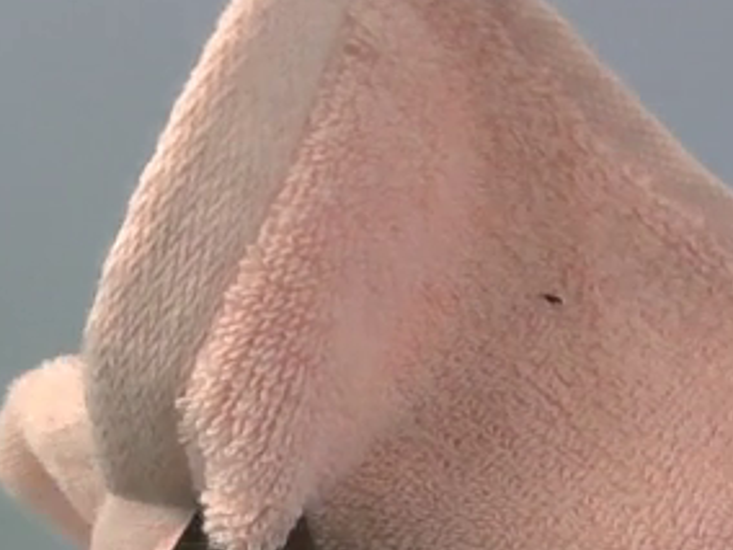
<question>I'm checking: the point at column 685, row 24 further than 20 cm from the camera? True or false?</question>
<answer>true</answer>
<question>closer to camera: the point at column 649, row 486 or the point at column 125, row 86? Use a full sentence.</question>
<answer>Between the point at column 649, row 486 and the point at column 125, row 86, the one that comes first in depth is the point at column 649, row 486.</answer>
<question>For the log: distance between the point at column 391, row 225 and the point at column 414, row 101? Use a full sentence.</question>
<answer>The distance of the point at column 391, row 225 from the point at column 414, row 101 is about 1.8 cm.</answer>
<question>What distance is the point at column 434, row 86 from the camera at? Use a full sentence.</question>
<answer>The point at column 434, row 86 appears at a camera distance of 15.2 cm.</answer>
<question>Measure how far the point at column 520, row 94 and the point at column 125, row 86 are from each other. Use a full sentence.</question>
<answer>The point at column 125, row 86 lies at a distance from the point at column 520, row 94 of about 38.9 cm.</answer>
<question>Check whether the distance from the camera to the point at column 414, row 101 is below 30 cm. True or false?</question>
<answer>true</answer>
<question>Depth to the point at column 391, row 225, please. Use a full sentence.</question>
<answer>Measured from the camera, the point at column 391, row 225 is 14.8 cm away.</answer>
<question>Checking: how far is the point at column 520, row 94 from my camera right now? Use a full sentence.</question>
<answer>The depth of the point at column 520, row 94 is 15.7 cm.</answer>
